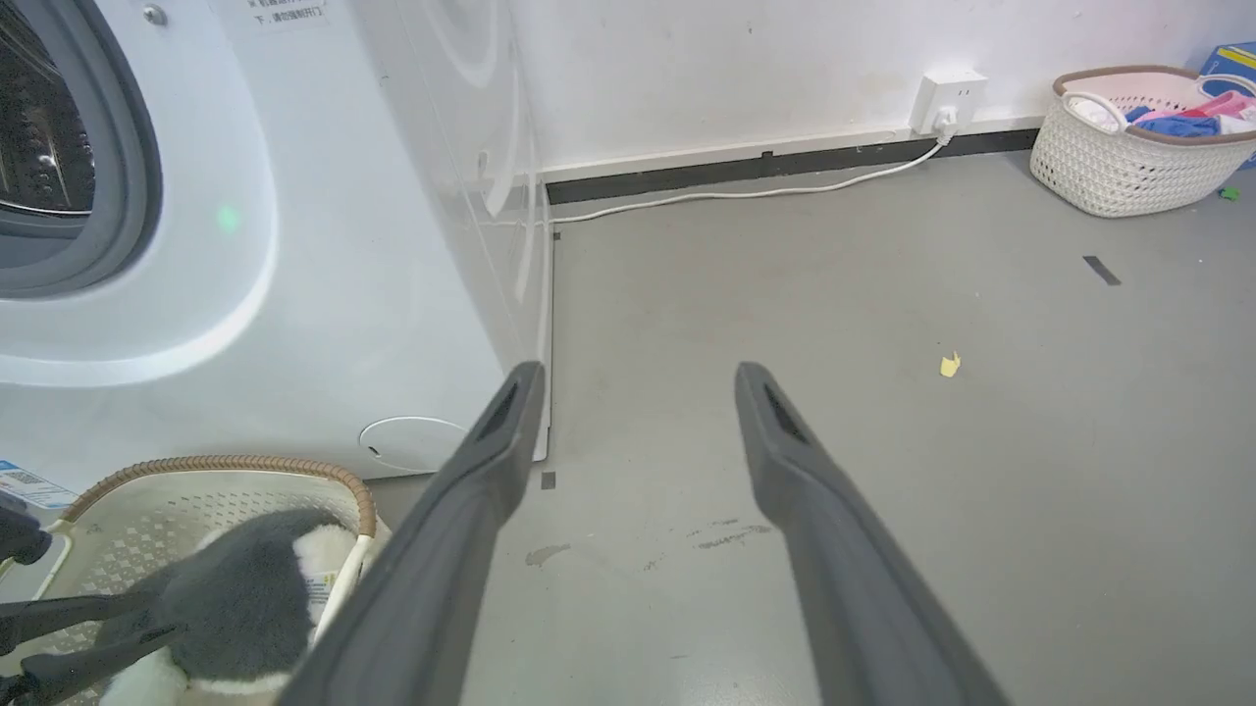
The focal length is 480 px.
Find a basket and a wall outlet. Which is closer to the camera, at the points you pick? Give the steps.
Basket: at (1126, 173), depth ≈ 67.7 cm
Wall outlet: at (953, 89), depth ≈ 76.9 cm
Depths: 67.7 < 76.9
Closer: basket
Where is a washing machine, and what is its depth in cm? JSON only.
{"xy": [277, 243], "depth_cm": 28.6}
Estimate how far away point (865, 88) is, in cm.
78.3
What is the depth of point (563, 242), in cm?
82.8
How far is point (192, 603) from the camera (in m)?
0.364
